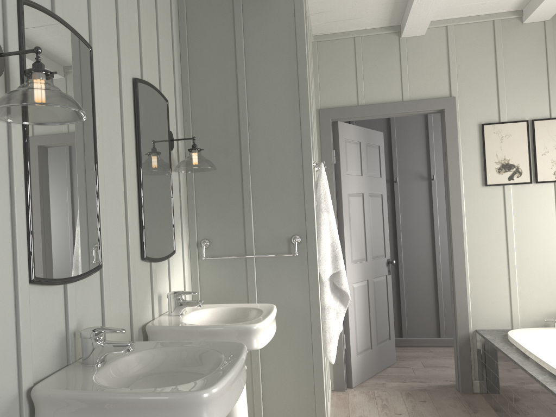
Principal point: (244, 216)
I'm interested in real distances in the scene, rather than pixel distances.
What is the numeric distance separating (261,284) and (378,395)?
4.93ft

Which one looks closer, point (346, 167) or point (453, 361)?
point (346, 167)

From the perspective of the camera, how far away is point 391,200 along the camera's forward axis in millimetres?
4923

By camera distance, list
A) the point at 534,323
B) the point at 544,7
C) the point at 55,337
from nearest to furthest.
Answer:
1. the point at 55,337
2. the point at 544,7
3. the point at 534,323

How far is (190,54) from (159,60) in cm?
43

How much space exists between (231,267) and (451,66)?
2.28 m

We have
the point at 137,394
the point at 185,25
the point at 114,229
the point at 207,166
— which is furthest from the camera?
the point at 185,25

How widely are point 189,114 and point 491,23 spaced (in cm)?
239

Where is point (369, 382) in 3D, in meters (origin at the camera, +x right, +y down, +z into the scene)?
(1.01, 1.34, 3.87)

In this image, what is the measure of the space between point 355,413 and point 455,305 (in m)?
1.10

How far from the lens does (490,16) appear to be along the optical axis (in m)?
3.53

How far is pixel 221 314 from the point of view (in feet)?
8.26

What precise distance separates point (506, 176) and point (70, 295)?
3.18m

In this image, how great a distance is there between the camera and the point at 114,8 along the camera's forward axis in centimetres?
204

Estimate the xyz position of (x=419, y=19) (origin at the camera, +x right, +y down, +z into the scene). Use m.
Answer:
(1.22, -1.36, 3.34)

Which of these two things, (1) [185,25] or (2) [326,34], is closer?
(1) [185,25]

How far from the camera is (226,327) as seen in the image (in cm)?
203

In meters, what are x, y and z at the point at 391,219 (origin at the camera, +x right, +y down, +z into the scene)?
(1.51, 0.03, 4.92)

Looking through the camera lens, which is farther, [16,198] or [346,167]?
[346,167]

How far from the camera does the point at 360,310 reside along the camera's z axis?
3.91 metres

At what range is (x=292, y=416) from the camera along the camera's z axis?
2777mm

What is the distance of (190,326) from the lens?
2.07 m

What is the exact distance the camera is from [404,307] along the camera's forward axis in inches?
192
